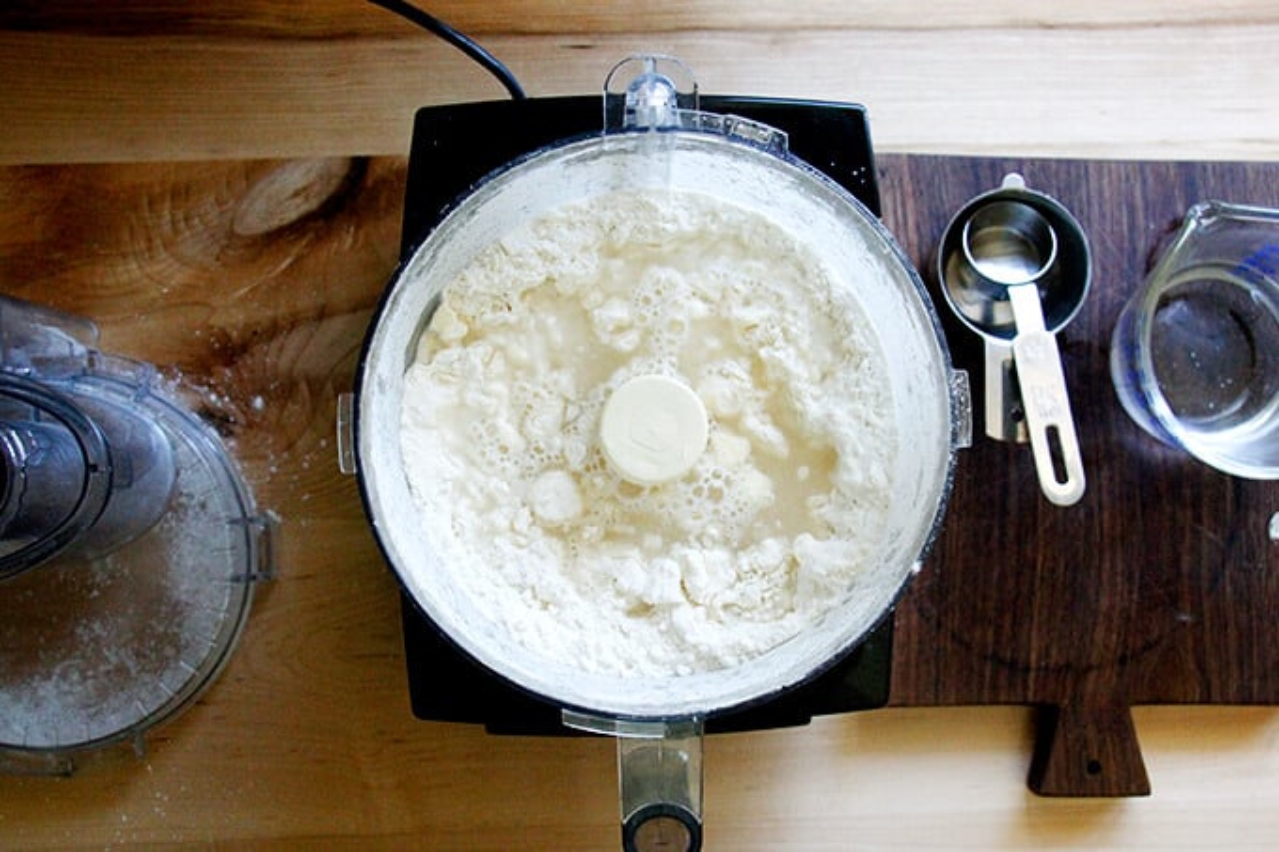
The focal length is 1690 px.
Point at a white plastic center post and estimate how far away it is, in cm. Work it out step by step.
Location: (653, 429)
Edge pixels: (629, 480), (676, 380)
Span in the image = √((676 - 629)² + (480 - 380)²) = 110 px
Real span ≈ 4.3 cm
Depth = focal length × real span / span in the image = 1690 × 4.3 / 110 = 66.1 cm
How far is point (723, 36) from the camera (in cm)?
75.0
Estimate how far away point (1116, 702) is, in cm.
72.8
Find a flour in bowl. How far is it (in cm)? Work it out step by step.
Location: (687, 525)
Edge pixels: (420, 345), (883, 525)
Span in the image = √((883 - 420)² + (525 - 345)²) = 497 px
Real span ≈ 19.5 cm
Depth = focal length × real span / span in the image = 1690 × 19.5 / 497 = 66.3 cm
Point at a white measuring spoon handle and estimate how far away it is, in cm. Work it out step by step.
Location: (1046, 401)
Edge pixels: (1022, 286), (1067, 504)
Span in the image = √((1067 - 1022)² + (504 - 286)²) = 223 px
Real span ≈ 9.1 cm
Depth = focal length × real span / span in the image = 1690 × 9.1 / 223 = 69.0 cm
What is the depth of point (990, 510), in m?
0.717
